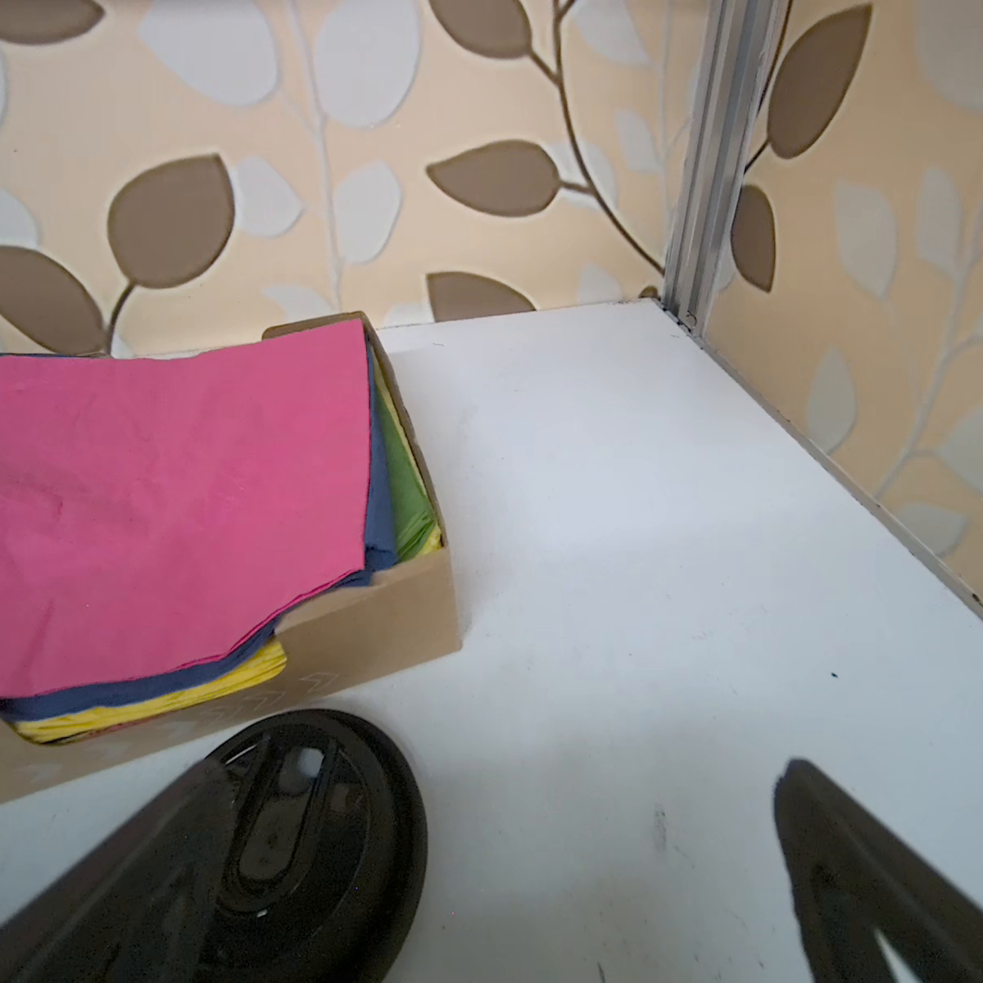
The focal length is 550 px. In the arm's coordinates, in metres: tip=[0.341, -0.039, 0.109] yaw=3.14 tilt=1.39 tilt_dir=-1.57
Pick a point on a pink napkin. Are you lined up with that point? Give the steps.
Pink napkin: pixel (141, 503)
Where the gripper would land if lowered straight down: (497, 970)
Offset right in the picture ≈ -0.149 m
Offset up in the picture ≈ 0.135 m
Picture right, in the arm's axes = (cos(yaw), sin(yaw)) = (cos(3.14), sin(3.14)) = (-1.000, 0.002)
Picture up, in the arm's axes = (-sin(yaw), cos(yaw)) = (-0.002, -1.000)
Move = offset right × picture right + offset up × picture up = -0.149 × (-1.000, 0.002) + 0.135 × (-0.002, -1.000) = (0.149, -0.135) m
New position = tip + move = (0.341, -0.039) + (0.149, -0.135) = (0.490, -0.174) m
Distance to move = √(0.149² + (-0.135)²) = 0.201 m
Lined up (within 0.02 m)? 0.201 ≥ 0.02, so no
